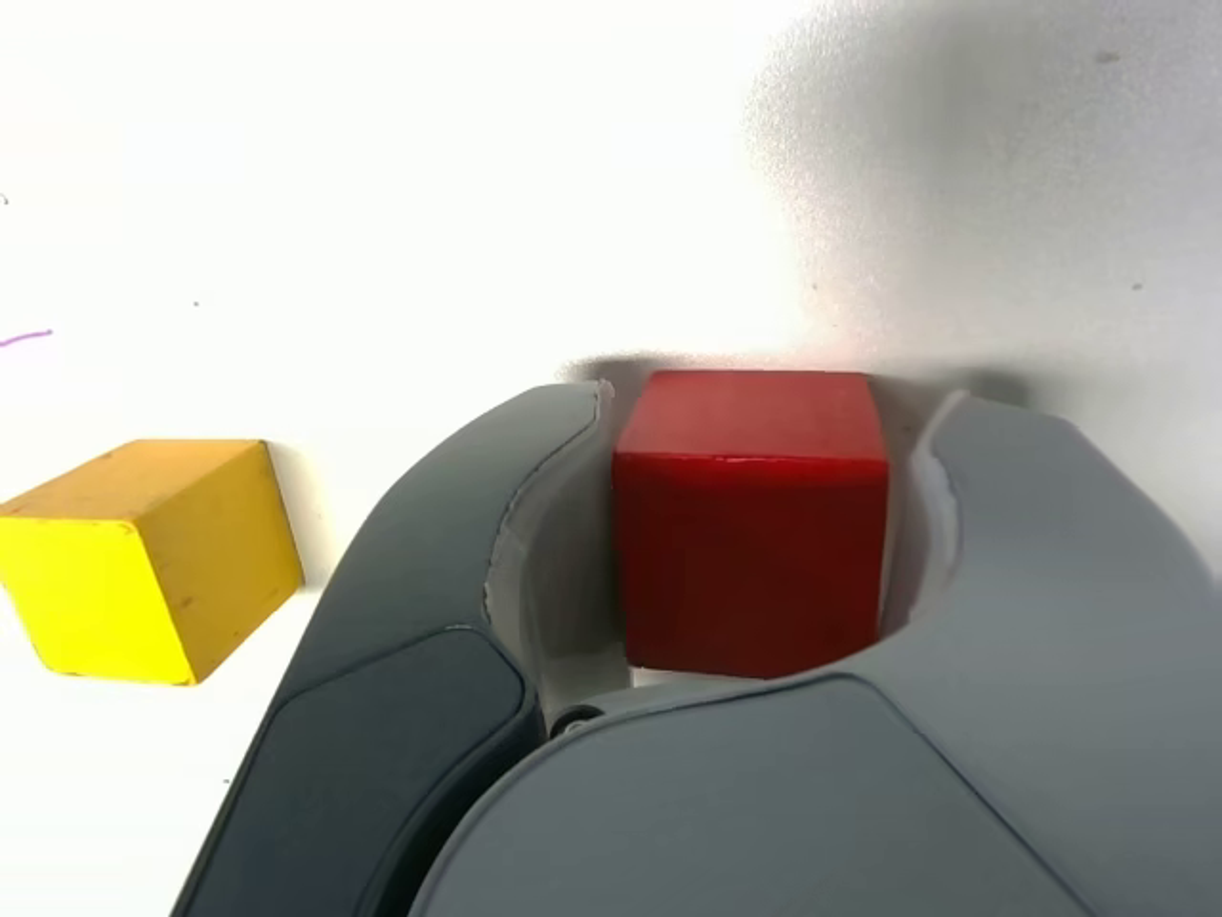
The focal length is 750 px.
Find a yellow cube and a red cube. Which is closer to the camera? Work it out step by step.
Yellow cube: at (144, 554), depth ≈ 14.3 cm
Red cube: at (751, 518), depth ≈ 11.2 cm
Compare the depths: 11.2 < 14.3
Closer to the camera: red cube
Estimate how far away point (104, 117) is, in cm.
15.1
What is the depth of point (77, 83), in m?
0.150
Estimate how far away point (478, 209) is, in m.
0.142
